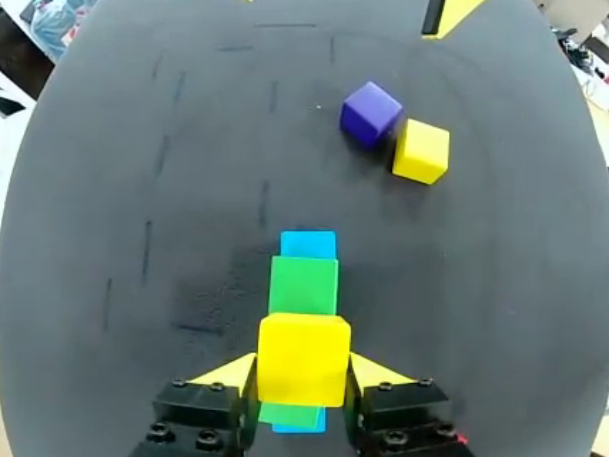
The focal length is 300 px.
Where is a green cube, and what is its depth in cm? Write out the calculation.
Position in the image: (304, 283)
Edge pixels: (269, 283), (336, 287)
Span in pixels = sqrt((336 - 269)^2 + (287 - 283)^2) = 67 px
Real span: about 3.0 cm
Depth = focal length * real span / span in pixels = 300 * 3.0 / 67 = 13.4 cm
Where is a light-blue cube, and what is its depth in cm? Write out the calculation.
Position in the image: (297, 243)
Edge pixels: (281, 242), (336, 245)
Span in pixels = sqrt((336 - 281)^2 + (245 - 242)^2) = 55 px
Real span: about 3.0 cm
Depth = focal length * real span / span in pixels = 300 * 3.0 / 55 = 16.4 cm
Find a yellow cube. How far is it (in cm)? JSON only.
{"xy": [304, 350], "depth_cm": 9.8}
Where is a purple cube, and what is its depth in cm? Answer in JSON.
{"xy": [370, 112], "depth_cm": 17.8}
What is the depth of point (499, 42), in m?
0.230
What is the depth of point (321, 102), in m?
0.213
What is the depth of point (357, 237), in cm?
19.6
